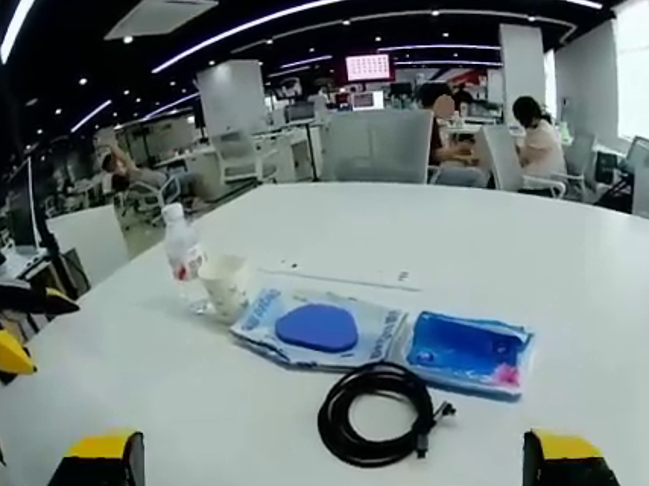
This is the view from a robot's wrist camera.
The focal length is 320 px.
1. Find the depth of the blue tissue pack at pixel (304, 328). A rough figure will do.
418 mm.
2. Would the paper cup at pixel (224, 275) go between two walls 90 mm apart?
Yes.
